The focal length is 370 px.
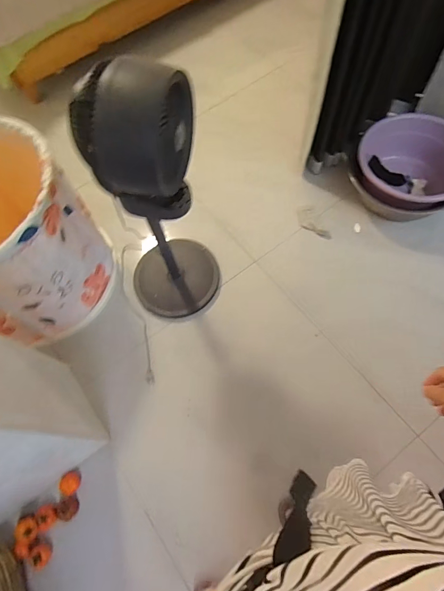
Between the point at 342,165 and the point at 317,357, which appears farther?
the point at 342,165

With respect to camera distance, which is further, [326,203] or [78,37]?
[78,37]

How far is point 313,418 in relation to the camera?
1.30 meters

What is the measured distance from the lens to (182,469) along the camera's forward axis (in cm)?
122.2

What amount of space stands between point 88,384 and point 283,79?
1615 mm

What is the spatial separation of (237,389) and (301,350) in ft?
0.89

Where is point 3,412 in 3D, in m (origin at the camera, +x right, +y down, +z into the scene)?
(-0.541, 0.291, 0.923)

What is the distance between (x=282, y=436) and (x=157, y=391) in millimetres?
466

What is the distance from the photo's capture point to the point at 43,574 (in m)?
1.06

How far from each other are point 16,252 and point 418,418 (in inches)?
50.22

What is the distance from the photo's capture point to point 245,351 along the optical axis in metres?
1.35

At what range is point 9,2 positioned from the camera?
4.892 feet

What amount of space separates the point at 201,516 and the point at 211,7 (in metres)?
2.42

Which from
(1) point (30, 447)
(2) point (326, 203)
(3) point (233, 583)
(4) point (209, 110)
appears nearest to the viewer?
(3) point (233, 583)

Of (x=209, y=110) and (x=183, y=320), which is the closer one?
(x=183, y=320)

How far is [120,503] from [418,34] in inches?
70.94

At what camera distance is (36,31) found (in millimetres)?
1630

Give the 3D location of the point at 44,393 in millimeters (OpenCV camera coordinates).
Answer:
(-504, 277, 1056)

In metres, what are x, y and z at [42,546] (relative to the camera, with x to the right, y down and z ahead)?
(-0.521, 0.727, 1.085)

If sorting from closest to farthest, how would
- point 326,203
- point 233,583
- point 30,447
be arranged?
1. point 233,583
2. point 30,447
3. point 326,203

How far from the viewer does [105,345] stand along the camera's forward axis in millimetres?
1342

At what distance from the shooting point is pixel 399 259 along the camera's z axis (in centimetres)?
139.3

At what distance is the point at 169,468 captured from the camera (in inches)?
47.53
